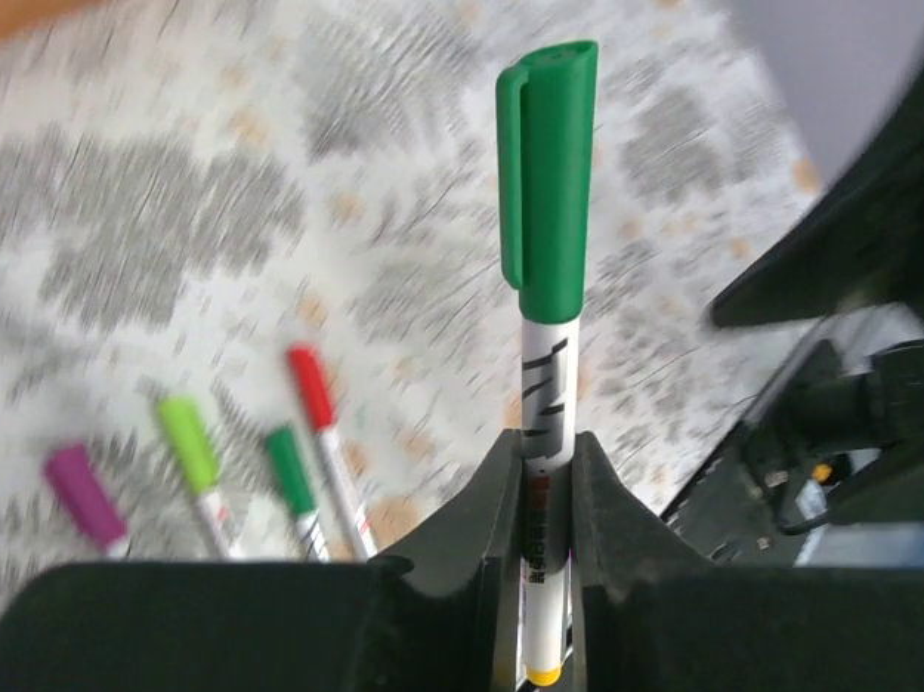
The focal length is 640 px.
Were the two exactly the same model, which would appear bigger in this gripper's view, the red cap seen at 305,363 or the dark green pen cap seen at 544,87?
The dark green pen cap
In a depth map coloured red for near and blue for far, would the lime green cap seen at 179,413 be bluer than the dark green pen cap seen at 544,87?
Yes
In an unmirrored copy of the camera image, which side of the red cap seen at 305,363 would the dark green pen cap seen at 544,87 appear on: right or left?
Right
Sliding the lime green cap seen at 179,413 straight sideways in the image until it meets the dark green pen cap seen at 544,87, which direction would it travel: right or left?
Right
